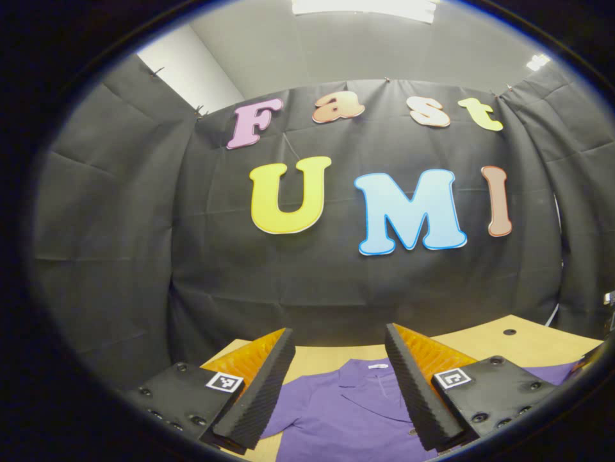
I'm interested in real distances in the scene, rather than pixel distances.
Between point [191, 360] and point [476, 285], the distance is 1.530 m.
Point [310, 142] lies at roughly 0.874 m from the camera.
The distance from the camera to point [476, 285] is 0.555 m.
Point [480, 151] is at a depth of 0.591 m.
